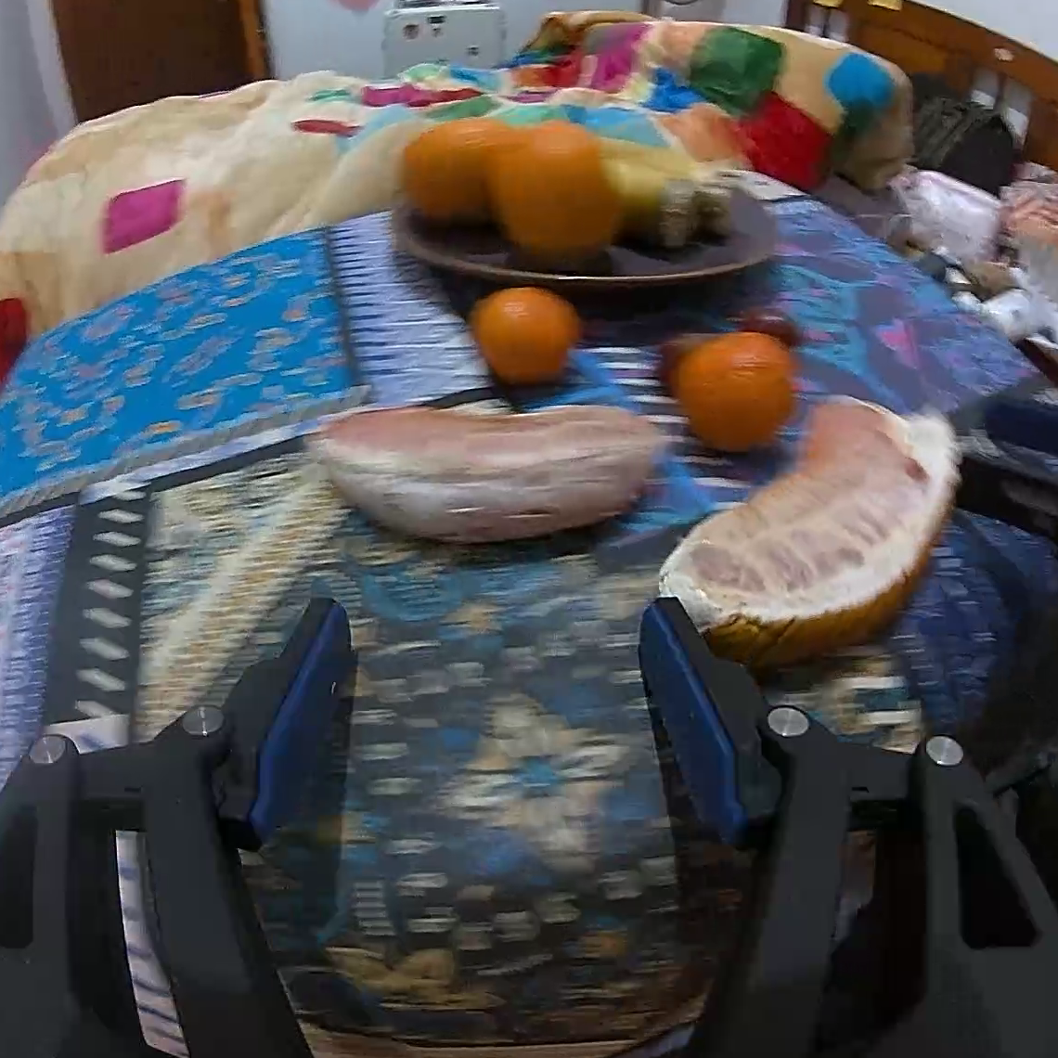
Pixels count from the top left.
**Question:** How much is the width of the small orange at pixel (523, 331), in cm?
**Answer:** Approx. 3.4 cm

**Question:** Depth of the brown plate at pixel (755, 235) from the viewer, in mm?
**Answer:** Approx. 242 mm

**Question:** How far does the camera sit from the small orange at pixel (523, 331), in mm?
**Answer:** Approx. 176 mm

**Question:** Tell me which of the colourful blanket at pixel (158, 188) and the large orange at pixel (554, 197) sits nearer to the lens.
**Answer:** The large orange

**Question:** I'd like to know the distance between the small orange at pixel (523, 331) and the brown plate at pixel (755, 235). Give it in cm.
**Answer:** Approx. 15.1 cm

